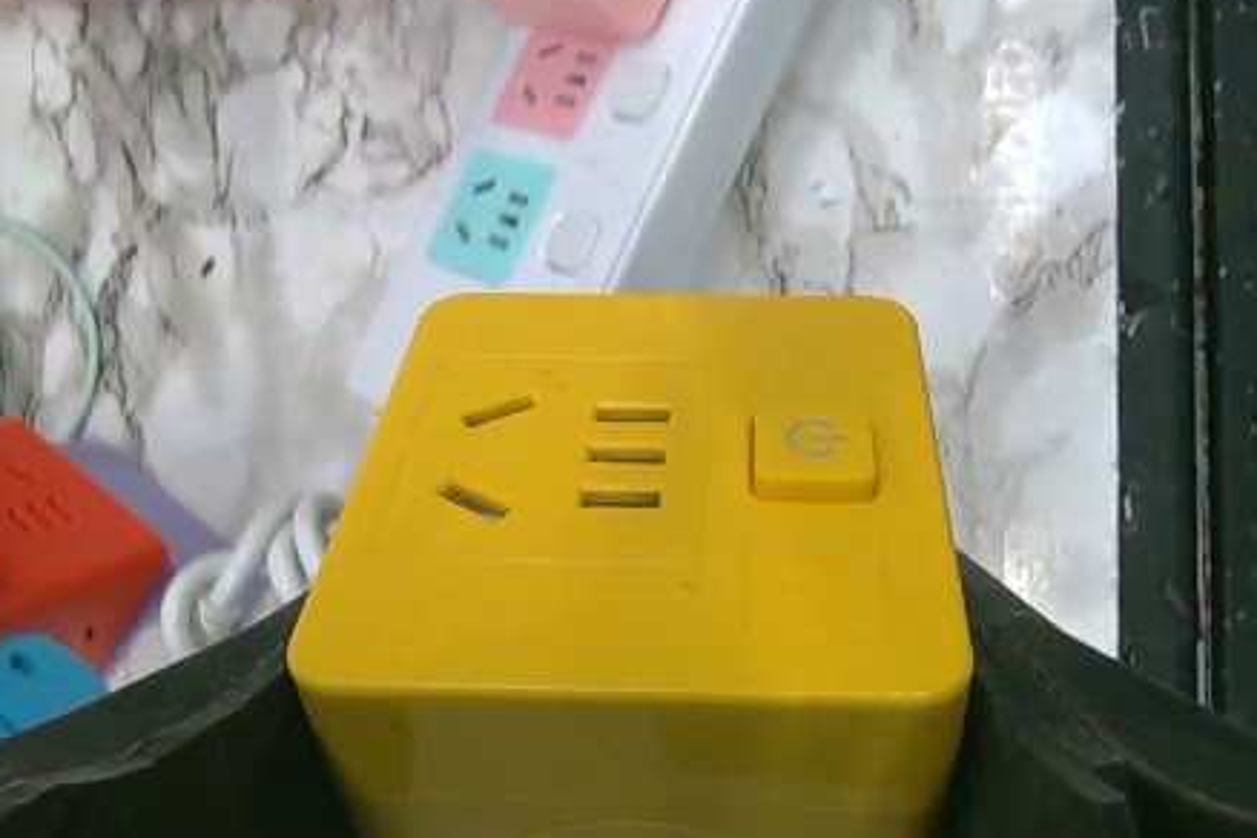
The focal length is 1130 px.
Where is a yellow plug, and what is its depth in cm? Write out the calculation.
Position in the image: (632, 661)
Opposite edges: (294, 640), (968, 653)
Size in the image = √((968 - 294)² + (653 - 640)²) = 674 px
Real size ≈ 5.6 cm
Distance = focal length × real size / size in the image = 1130 × 5.6 / 674 = 9.4 cm
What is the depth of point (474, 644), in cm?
9.3
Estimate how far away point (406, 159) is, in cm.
34.2
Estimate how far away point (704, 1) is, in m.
0.281
